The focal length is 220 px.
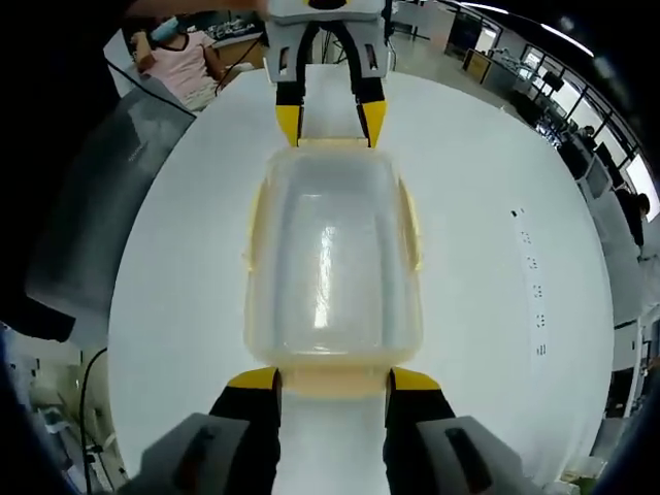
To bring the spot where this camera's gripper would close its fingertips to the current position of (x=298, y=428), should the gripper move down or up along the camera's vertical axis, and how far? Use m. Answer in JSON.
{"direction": "down", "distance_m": 0.094}

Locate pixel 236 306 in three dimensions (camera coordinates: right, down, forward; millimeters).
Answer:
(-92, 40, 192)

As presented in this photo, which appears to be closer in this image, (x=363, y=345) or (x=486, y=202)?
(x=363, y=345)

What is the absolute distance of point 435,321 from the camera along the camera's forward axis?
193 mm

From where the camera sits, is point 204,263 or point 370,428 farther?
point 204,263

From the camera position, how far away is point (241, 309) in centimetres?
19.1

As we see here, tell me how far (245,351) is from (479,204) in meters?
0.339

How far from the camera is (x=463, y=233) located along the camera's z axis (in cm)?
23.0

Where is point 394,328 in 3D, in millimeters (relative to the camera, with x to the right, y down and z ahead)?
(52, 53, 170)

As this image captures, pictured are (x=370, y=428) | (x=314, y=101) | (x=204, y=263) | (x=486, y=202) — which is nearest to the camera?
(x=370, y=428)

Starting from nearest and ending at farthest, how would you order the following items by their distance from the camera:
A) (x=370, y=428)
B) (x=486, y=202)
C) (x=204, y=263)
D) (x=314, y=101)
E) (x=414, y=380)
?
(x=414, y=380), (x=370, y=428), (x=204, y=263), (x=486, y=202), (x=314, y=101)

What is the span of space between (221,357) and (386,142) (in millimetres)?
343

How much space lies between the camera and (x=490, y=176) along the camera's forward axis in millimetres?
274

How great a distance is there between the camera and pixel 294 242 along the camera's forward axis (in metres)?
0.200

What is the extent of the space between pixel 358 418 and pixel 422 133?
16.05 inches

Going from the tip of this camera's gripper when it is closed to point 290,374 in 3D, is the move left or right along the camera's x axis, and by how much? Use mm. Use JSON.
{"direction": "left", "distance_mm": 34}

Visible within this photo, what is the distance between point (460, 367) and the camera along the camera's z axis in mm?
177

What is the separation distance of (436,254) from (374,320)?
0.356ft

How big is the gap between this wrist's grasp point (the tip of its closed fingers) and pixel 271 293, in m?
0.088

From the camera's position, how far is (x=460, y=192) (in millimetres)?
253

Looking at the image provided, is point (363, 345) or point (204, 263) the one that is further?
point (204, 263)

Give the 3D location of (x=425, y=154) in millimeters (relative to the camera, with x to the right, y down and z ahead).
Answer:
(141, -167, 276)

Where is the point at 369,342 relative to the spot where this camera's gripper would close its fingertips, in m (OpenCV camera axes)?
(0.019, 0.007, 0.037)

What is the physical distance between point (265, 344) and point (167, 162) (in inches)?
13.82

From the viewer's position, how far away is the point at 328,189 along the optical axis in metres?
0.217

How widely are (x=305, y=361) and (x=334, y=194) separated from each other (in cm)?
16.2

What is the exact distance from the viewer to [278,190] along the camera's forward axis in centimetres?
21.6
